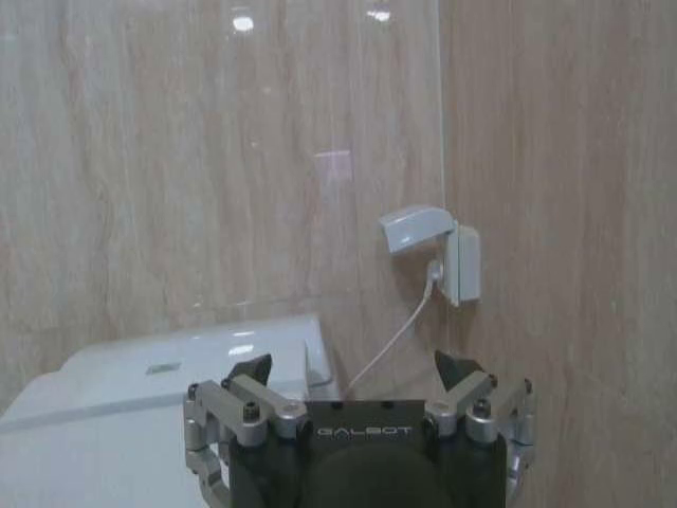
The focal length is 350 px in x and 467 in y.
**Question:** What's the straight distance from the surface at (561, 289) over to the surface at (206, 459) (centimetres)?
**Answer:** 36.0 cm

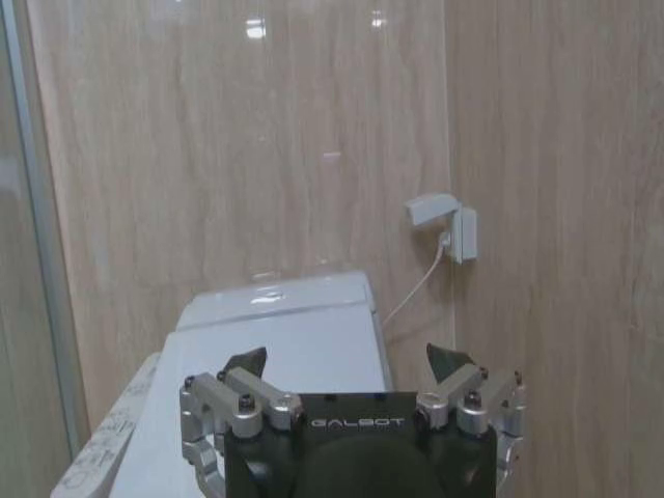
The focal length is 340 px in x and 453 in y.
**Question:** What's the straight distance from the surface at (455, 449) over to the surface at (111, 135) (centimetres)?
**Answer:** 106.0 cm

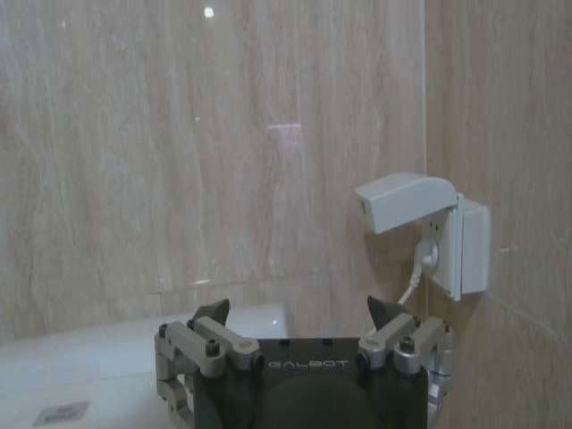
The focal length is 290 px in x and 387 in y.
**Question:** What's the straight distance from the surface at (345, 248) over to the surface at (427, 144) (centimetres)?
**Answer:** 17.2 cm

